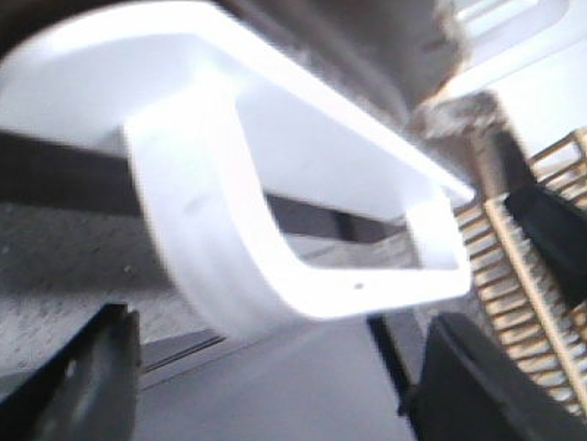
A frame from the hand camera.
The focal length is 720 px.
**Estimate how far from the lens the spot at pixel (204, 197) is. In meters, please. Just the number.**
0.095

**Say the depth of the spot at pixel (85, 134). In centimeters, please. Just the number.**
9.8

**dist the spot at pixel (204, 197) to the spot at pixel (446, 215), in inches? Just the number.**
6.1

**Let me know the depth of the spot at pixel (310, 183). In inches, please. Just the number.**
6.3

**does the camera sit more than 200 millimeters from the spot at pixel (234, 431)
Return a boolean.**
true

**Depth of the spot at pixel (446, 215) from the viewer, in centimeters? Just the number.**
23.8

